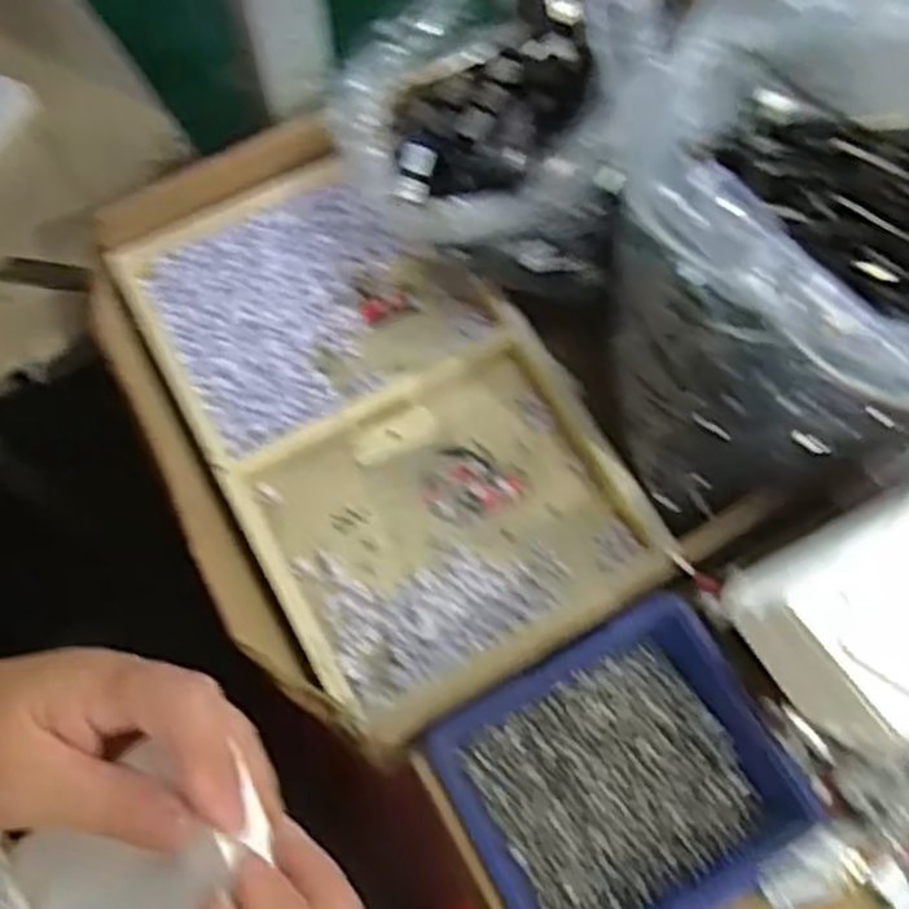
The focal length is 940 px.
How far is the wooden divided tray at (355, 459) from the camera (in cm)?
53.2
